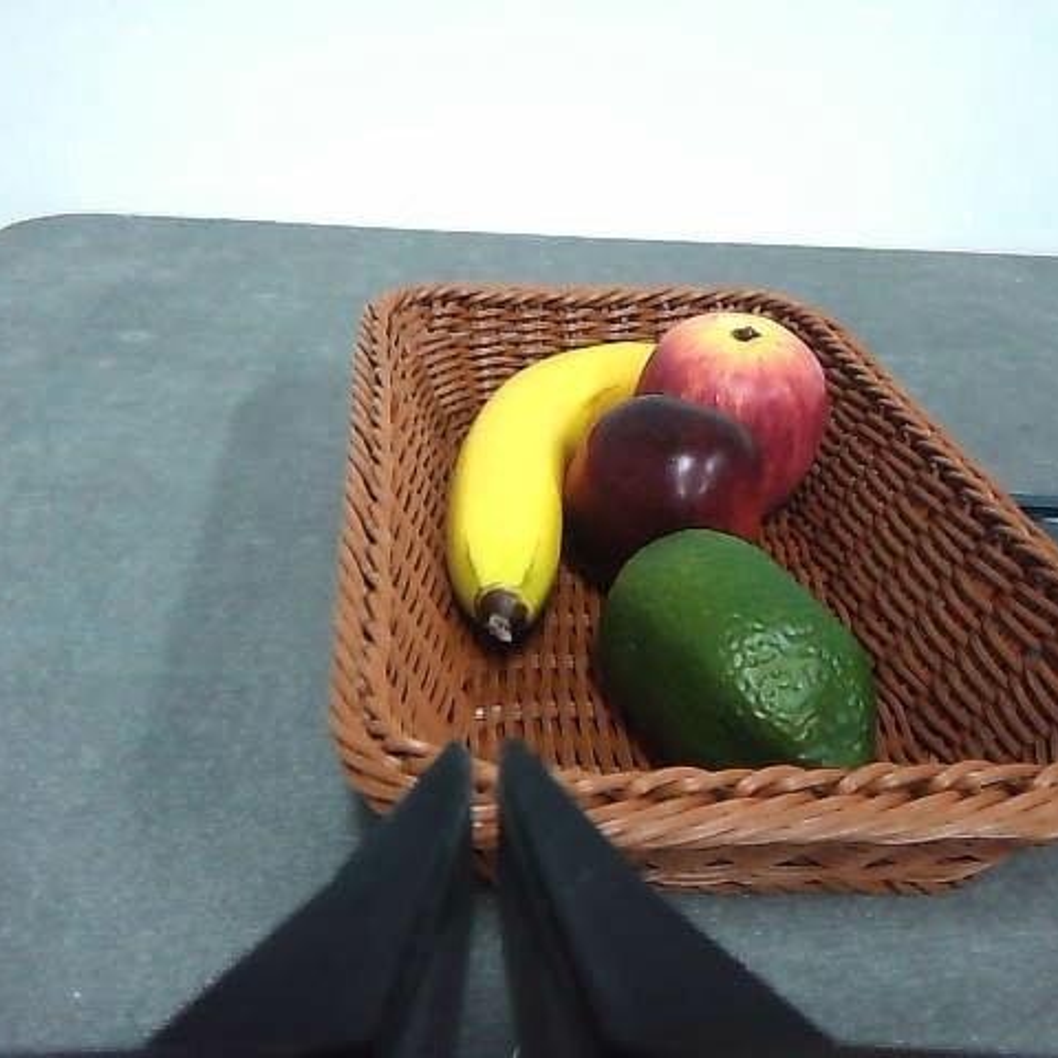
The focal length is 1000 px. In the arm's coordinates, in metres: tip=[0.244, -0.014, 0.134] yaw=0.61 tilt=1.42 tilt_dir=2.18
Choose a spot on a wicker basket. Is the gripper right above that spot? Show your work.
Wicker basket: pixel (1001, 660)
Spot straight below the gripper: below the image
Offset right in the image ≈ 0.139 m
Offset up in the image ≈ 0.125 m
Image right, in the arm's axes = (cos(yaw), sin(yaw)) = (cos(0.61), sin(0.61)) = (0.820, 0.573)
Image up, in the arm's axes = (-sin(yaw), cos(yaw)) = (-0.573, 0.820)
Move = offset right × image right + offset up × image up = 0.139 × (0.820, 0.573) + 0.125 × (-0.573, 0.820) = (0.042, 0.182) m
Goal = tip + move = (0.244, -0.014) + (0.042, 0.182) = (0.286, 0.168) m
Length of the move = √(0.042² + 0.182²) = 0.187 m
Lined up (within 0.02 m)? 0.187 ≥ 0.02, so no
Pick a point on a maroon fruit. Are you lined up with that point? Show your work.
Maroon fruit: pixel (664, 470)
Spot straight below the gripper: below the image
Offset right in the image ≈ 0.055 m
Offset up in the image ≈ 0.183 m
Image right, in the arm's axes = (cos(yaw), sin(yaw)) = (cos(0.61), sin(0.61)) = (0.820, 0.573)
Image up, in the arm's axes = (-sin(yaw), cos(yaw)) = (-0.573, 0.820)
Move = offset right × image right + offset up × image up = 0.055 × (0.820, 0.573) + 0.183 × (-0.573, 0.820) = (-0.060, 0.182) m
Goal = tip + move = (0.244, -0.014) + (-0.060, 0.182) = (0.184, 0.168) m
Length of the move = √((-0.060)² + 0.182²) = 0.192 m
Lined up (within 0.02 m)? 0.192 ≥ 0.02, so no
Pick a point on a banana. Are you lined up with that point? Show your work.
Banana: pixel (516, 474)
Spot straight below the gripper: below the image
Offset right in the image ≈ 0.010 m
Offset up in the image ≈ 0.196 m
Image right, in the arm's axes = (cos(yaw), sin(yaw)) = (cos(0.61), sin(0.61)) = (0.820, 0.573)
Image up, in the arm's axes = (-sin(yaw), cos(yaw)) = (-0.573, 0.820)
Move = offset right × image right + offset up × image up = 0.010 × (0.820, 0.573) + 0.196 × (-0.573, 0.820) = (-0.104, 0.166) m
Goal = tip + move = (0.244, -0.014) + (-0.104, 0.166) = (0.140, 0.152) m
Length of the move = √((-0.104)² + 0.166²) = 0.196 m
Lined up (within 0.02 m)? 0.196 ≥ 0.02, so no
